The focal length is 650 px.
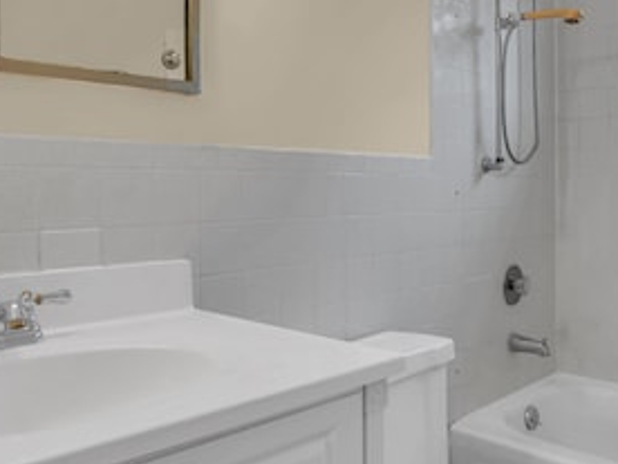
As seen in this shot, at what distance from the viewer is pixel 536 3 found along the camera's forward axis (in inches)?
95.2

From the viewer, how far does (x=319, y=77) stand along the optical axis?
167 cm

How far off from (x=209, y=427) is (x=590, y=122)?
2.24 meters

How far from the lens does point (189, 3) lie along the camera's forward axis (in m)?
1.38

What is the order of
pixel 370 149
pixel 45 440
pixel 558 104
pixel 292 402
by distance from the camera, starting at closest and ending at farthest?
pixel 45 440 → pixel 292 402 → pixel 370 149 → pixel 558 104

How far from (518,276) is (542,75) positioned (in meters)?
0.80

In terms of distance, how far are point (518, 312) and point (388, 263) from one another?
2.61 ft

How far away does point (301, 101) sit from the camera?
162cm

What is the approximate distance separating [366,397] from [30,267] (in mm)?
651

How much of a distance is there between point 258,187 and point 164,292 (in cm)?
34

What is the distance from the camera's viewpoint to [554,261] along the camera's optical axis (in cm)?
262

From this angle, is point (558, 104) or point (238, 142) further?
point (558, 104)

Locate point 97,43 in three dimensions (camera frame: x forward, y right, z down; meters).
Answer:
(1.27, -0.42, -0.37)

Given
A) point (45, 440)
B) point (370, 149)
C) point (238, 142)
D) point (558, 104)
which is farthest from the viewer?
point (558, 104)

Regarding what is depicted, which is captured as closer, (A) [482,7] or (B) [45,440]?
(B) [45,440]

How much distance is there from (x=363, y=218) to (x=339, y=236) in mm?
111

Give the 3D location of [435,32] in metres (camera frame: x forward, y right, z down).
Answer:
(2.01, 0.40, -0.63)

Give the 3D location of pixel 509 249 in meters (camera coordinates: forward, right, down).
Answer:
(2.34, 0.73, 0.06)

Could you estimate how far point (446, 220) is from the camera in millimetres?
2056

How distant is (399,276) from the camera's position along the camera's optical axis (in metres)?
1.89

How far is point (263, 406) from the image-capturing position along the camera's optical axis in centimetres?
80

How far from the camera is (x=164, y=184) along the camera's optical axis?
1.36m

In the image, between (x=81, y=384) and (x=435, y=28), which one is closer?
(x=81, y=384)
